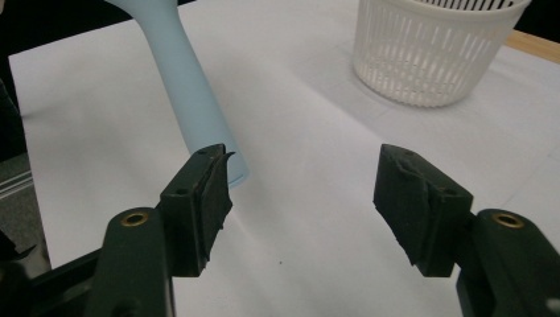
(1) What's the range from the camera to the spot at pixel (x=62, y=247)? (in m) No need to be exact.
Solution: 0.20 metres from the camera.
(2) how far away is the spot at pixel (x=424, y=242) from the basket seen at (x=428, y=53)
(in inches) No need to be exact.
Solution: About 8 inches.
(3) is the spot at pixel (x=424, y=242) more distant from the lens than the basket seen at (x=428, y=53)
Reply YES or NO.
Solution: NO
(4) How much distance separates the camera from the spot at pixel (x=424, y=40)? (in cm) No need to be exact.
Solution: Its depth is about 22 centimetres.
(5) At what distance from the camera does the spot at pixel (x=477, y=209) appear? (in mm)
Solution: Its depth is about 200 millimetres.
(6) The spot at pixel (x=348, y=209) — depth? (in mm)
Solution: Looks like 206 millimetres.
